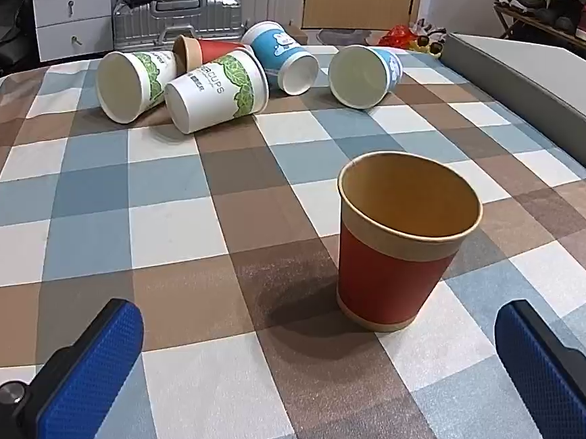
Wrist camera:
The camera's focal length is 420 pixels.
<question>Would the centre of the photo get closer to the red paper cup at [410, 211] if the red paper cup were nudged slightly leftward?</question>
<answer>yes</answer>
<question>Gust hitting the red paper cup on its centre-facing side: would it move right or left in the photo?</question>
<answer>right</answer>
